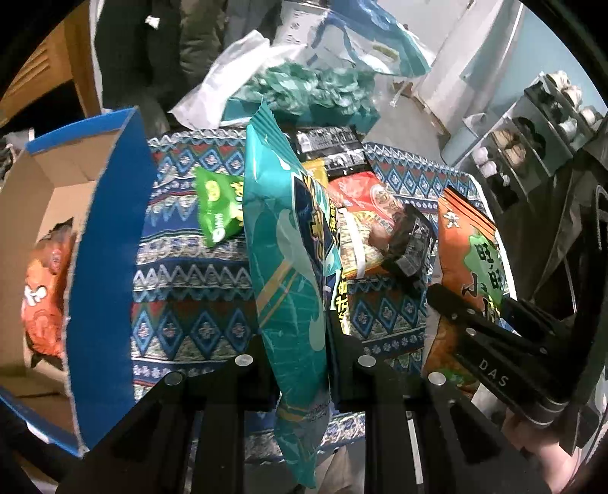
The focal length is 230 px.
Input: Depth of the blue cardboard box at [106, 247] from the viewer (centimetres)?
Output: 13.8 cm
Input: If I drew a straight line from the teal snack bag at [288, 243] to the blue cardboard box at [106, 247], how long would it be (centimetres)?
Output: 16.8 cm
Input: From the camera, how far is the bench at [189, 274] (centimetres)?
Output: 20.7 cm
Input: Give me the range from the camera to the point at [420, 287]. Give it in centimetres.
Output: 26.7 cm
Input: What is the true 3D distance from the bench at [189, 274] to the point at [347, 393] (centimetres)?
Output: 19.0 cm
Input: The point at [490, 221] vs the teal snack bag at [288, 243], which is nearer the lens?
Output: The teal snack bag at [288, 243]
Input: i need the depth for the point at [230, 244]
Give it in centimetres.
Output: 23.7 cm
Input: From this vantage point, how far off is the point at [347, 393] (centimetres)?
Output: 6.6 cm
